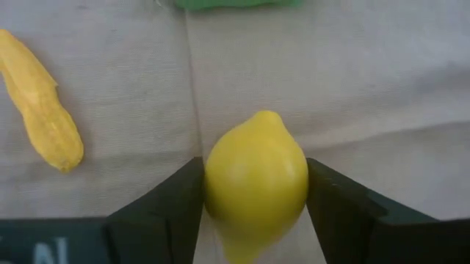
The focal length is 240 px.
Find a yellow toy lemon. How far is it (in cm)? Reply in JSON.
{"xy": [257, 171], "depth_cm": 8.3}
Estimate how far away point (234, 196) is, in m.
0.084
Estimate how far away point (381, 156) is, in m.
0.135
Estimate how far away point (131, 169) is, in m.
0.114
